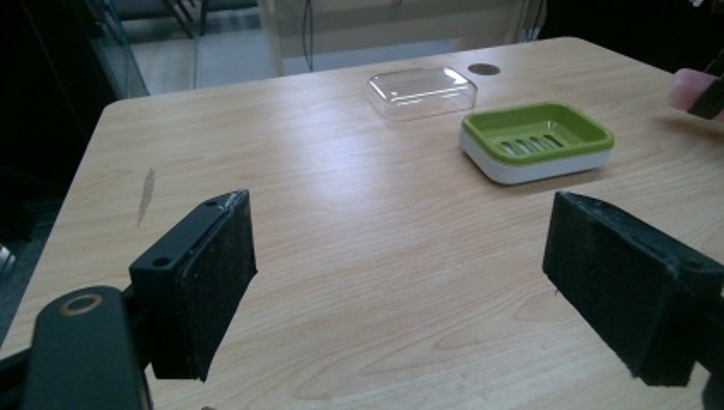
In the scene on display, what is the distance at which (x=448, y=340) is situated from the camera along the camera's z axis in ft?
0.770

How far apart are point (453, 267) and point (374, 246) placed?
0.207 feet

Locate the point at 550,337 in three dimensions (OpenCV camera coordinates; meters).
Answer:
(0.122, 0.085, 0.235)

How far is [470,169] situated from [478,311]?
167mm

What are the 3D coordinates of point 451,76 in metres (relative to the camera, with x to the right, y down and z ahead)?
(0.124, -0.174, 0.500)

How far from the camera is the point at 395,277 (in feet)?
0.899

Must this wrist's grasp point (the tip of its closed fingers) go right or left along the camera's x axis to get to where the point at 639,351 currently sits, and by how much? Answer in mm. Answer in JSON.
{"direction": "right", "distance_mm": 44}

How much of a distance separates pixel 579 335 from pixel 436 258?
4.16 inches

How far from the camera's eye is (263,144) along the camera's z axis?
42.2cm

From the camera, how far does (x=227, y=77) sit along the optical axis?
2.285 metres

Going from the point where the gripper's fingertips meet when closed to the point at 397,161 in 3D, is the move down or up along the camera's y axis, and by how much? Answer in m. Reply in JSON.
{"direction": "up", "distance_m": 0.051}

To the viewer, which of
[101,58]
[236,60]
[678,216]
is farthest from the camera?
[236,60]

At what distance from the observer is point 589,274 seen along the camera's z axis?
0.284 ft

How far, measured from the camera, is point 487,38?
169.7cm

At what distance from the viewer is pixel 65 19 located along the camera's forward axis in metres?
1.099

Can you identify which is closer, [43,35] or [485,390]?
[485,390]

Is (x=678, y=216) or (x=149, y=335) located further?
(x=678, y=216)

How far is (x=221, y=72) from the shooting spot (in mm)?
2359

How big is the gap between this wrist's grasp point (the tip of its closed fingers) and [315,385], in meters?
0.148

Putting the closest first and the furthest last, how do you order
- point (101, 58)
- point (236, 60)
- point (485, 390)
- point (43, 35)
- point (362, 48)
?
point (485, 390) → point (43, 35) → point (101, 58) → point (362, 48) → point (236, 60)

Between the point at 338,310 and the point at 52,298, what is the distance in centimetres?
21.0

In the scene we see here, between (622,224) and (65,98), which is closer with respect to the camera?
(622,224)

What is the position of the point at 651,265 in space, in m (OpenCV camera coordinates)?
(0.055, 0.012, 0.069)

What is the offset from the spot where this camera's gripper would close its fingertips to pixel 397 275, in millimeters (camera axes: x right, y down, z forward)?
(17, 47, 163)

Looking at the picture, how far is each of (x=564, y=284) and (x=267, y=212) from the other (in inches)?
10.79

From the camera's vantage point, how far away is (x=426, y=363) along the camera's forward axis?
22.4 cm

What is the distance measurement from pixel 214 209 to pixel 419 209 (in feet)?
0.854
